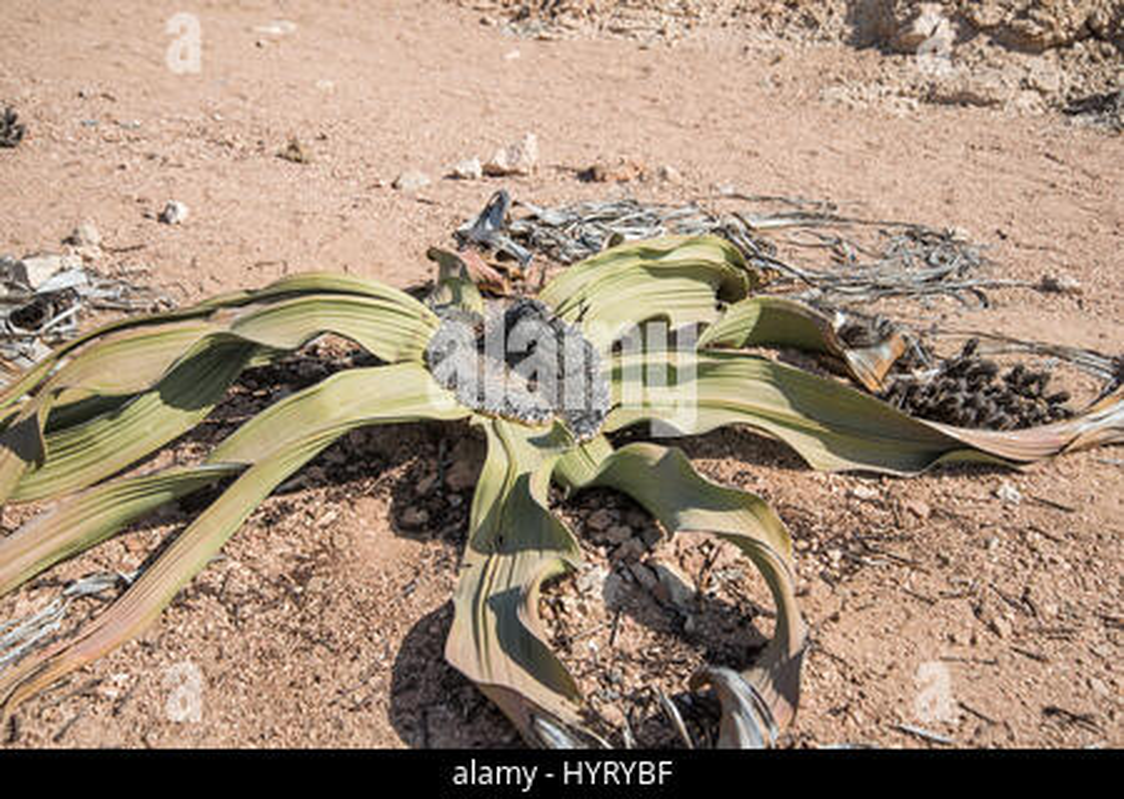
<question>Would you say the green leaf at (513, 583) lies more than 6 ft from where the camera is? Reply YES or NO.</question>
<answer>NO</answer>
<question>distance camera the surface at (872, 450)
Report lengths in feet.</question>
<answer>4.8 ft</answer>
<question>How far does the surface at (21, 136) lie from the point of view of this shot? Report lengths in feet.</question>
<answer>7.3 ft</answer>
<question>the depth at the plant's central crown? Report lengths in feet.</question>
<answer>5.1 ft</answer>
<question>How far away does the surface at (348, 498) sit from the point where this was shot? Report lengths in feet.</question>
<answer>4.8 ft</answer>
